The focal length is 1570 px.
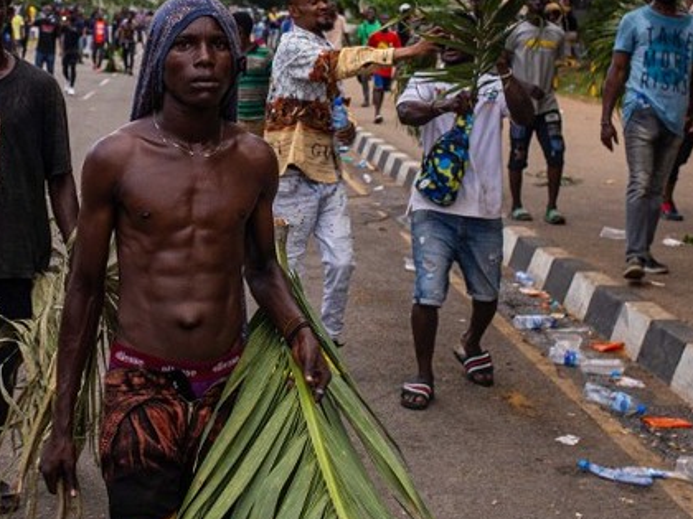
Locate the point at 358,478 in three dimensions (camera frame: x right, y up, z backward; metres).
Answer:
(0.02, -0.46, -3.35)

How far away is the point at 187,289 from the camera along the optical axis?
3421mm

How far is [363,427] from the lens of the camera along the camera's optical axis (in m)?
3.59

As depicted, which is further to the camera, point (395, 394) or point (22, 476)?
point (395, 394)

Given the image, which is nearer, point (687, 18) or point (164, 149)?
point (164, 149)

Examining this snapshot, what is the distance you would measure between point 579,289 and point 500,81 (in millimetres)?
2720

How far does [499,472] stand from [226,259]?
2866 millimetres

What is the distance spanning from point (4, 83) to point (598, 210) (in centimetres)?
845

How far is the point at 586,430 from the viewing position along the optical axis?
22.4 feet

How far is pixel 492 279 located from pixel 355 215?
20.4 feet

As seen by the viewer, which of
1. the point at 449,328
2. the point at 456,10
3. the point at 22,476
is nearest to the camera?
the point at 22,476

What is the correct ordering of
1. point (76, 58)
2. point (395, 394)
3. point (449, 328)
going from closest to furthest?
1. point (395, 394)
2. point (449, 328)
3. point (76, 58)

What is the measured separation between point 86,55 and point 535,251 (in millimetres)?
49118

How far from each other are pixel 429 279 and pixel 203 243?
374 centimetres

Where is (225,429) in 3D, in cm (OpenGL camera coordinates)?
(-26, -36, -337)

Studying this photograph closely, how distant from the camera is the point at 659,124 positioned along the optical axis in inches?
359

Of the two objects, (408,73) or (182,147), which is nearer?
(182,147)

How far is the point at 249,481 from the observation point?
3300 millimetres

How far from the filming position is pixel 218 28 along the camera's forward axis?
3404mm

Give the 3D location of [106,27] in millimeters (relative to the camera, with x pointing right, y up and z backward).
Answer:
(-7740, 7518, -50077)

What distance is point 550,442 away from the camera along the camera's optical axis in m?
6.58

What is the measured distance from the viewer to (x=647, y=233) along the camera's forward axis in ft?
30.8

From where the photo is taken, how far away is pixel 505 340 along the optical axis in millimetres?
8617
